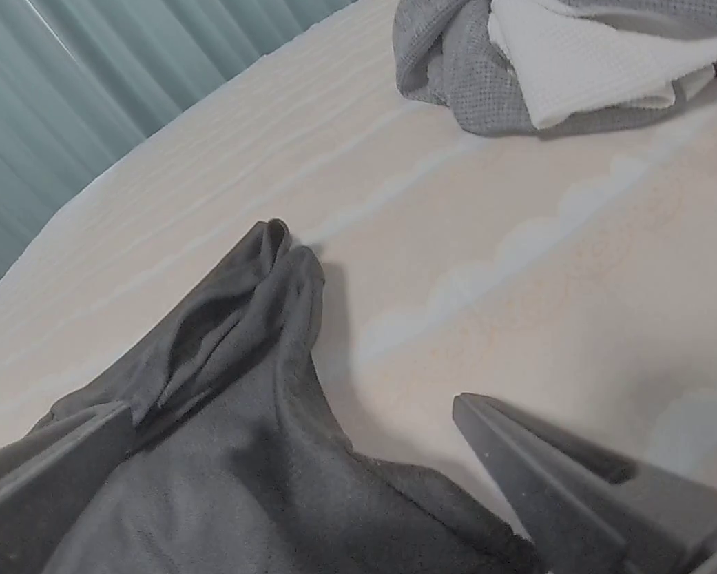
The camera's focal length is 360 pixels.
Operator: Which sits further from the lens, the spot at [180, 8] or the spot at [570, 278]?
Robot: spot at [180, 8]
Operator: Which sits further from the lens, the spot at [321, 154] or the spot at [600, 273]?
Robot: spot at [321, 154]
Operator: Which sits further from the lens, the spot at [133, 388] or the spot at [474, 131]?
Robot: spot at [474, 131]
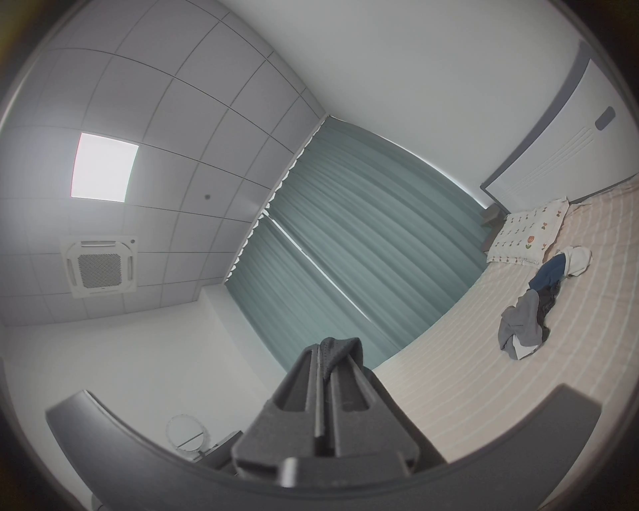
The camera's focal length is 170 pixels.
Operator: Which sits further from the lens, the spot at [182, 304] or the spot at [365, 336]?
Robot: spot at [182, 304]
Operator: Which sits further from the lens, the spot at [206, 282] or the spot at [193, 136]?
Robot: spot at [206, 282]
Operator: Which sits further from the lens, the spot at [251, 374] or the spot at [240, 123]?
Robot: spot at [251, 374]
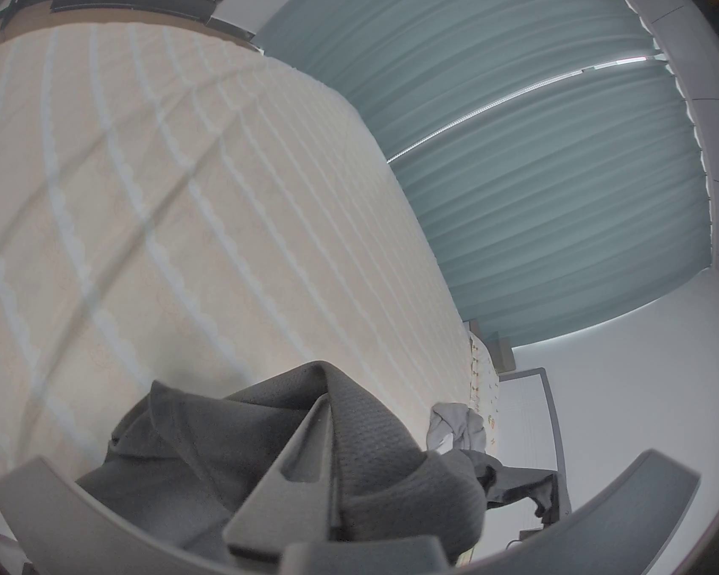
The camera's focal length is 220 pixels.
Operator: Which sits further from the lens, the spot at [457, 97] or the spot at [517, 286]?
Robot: spot at [517, 286]
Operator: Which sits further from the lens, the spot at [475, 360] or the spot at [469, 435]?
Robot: spot at [475, 360]
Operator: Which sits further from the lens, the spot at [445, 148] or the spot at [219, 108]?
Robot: spot at [445, 148]
